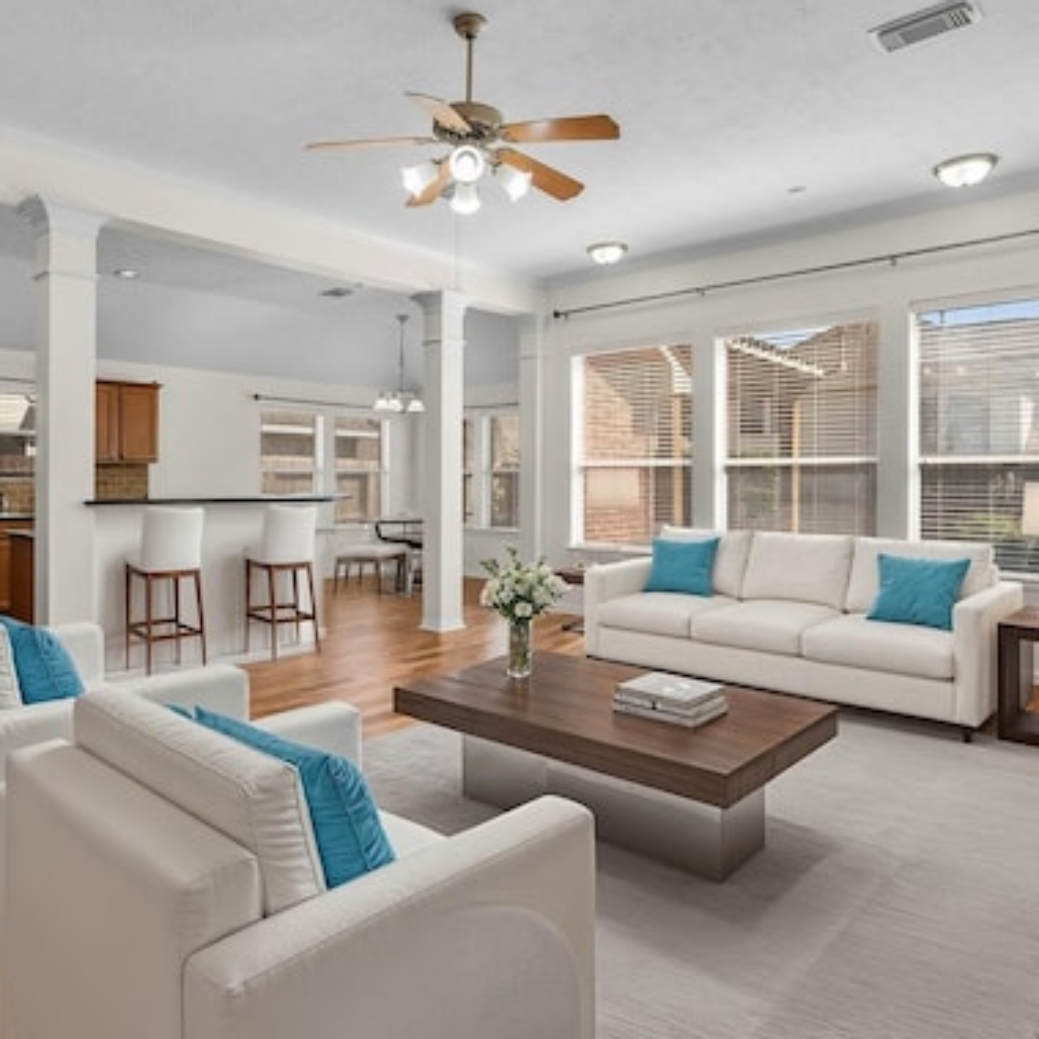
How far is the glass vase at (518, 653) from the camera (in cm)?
341.8
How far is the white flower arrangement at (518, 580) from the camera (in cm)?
329.1
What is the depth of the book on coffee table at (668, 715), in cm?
286.1
